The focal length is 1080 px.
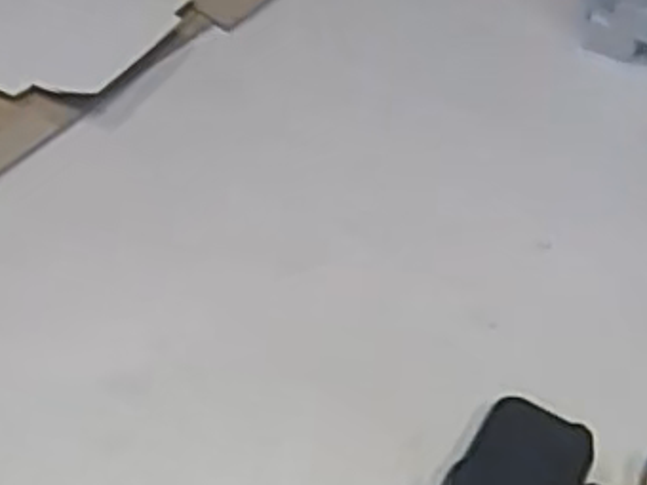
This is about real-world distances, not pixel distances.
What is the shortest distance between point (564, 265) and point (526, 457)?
13.2 centimetres

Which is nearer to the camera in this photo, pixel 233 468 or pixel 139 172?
pixel 233 468

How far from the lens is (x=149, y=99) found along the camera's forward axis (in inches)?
25.30

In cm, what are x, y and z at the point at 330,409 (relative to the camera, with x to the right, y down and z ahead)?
(0.3, 7.8, 51.6)

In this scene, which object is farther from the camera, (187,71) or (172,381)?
(187,71)

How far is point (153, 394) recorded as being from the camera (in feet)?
1.708

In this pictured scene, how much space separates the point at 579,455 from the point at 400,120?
0.852 ft

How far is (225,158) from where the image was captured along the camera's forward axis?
623mm

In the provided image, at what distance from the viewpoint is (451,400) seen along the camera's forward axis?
0.517 m

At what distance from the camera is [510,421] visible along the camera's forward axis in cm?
50.6

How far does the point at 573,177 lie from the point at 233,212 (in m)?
0.201

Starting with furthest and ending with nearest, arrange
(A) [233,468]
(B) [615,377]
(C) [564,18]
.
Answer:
(C) [564,18]
(B) [615,377]
(A) [233,468]

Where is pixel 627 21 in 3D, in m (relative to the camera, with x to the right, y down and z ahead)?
(0.200, -0.146, 0.712)

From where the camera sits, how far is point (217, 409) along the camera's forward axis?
1.693ft

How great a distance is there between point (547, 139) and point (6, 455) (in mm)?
369

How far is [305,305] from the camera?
0.563 metres

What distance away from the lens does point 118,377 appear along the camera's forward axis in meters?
0.523

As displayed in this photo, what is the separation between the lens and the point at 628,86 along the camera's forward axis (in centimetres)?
70.6

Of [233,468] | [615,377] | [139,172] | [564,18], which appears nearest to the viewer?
[233,468]

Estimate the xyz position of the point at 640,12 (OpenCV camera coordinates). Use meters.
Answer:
(0.206, -0.151, 0.705)

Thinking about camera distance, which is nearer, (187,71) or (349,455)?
(349,455)

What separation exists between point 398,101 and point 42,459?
0.328 m

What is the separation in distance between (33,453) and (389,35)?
38.4 cm
